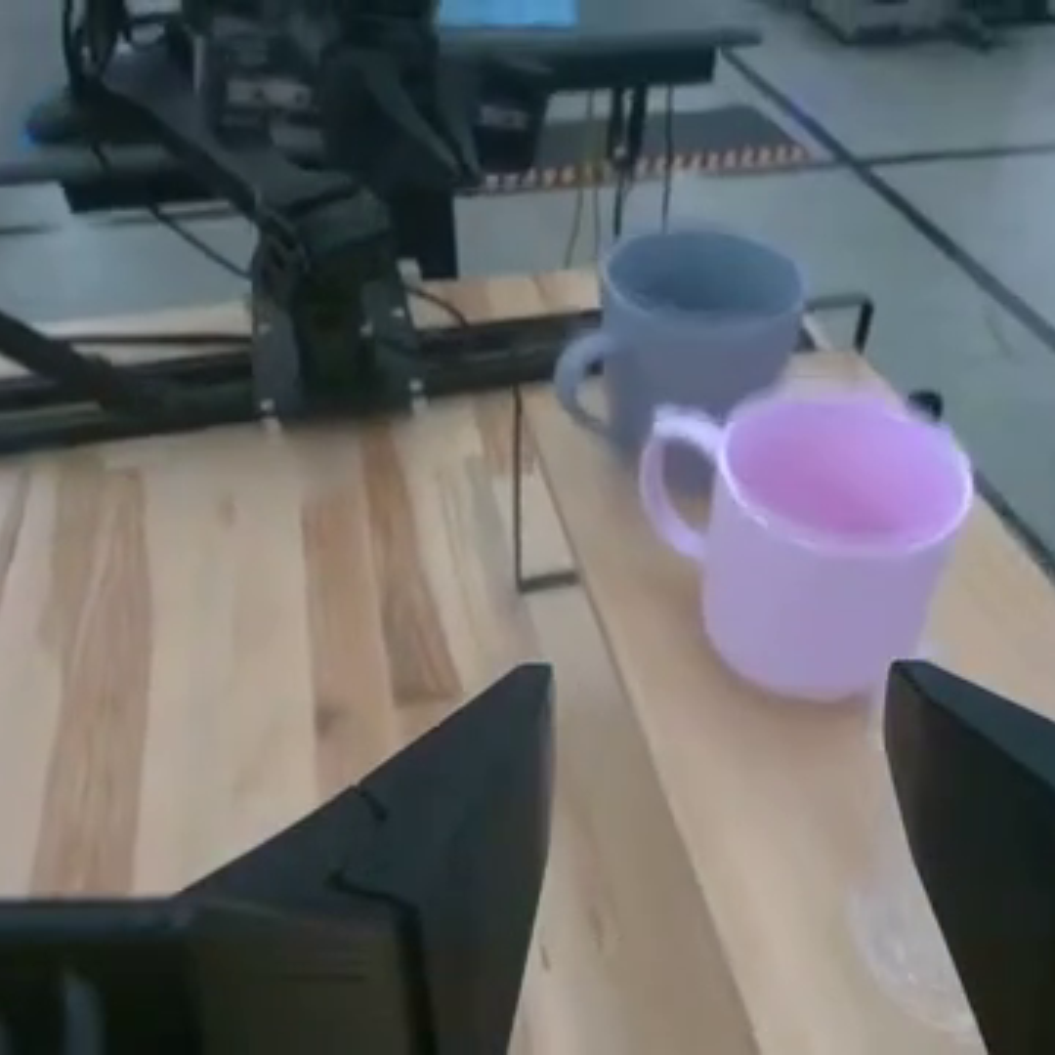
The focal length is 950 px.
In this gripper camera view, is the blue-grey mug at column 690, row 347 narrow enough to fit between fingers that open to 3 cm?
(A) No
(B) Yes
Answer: (A) No
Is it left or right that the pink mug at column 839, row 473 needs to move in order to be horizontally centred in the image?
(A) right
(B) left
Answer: (B) left
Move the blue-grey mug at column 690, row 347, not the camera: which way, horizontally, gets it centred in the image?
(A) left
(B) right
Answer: (A) left
